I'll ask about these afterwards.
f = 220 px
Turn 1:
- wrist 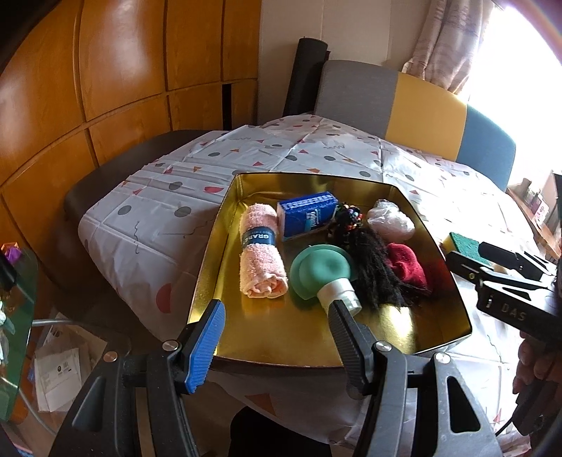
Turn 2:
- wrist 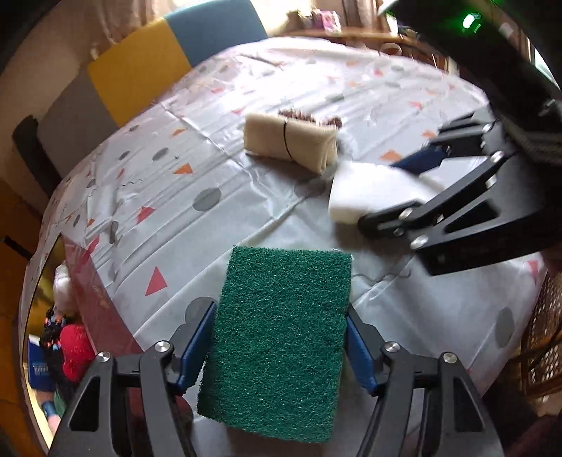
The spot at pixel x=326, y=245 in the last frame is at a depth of 155 millimetres.
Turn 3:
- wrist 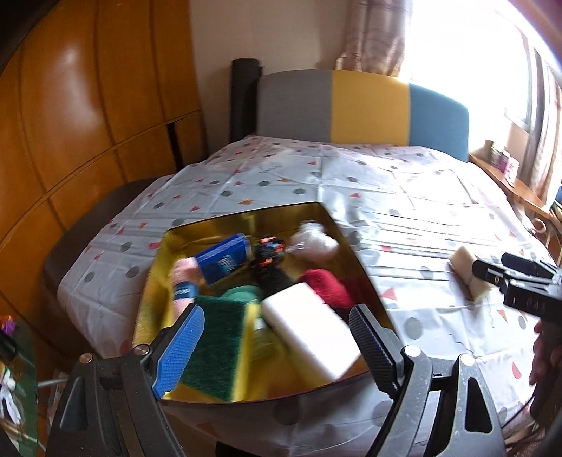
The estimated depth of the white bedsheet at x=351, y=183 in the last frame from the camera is 535 millimetres.
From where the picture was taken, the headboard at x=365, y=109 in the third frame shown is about 798 millimetres away.
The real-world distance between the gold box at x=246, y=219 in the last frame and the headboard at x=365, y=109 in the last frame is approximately 870 millimetres.
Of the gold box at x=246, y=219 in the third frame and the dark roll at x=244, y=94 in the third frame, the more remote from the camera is the dark roll.
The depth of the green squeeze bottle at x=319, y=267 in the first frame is 220 millimetres.
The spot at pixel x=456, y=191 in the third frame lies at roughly 488 millimetres from the camera.
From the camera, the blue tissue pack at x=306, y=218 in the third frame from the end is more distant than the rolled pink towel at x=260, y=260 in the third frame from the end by 47 millimetres.
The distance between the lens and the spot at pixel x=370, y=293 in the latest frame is 230 millimetres.
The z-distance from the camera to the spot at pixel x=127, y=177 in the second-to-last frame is 284 millimetres.
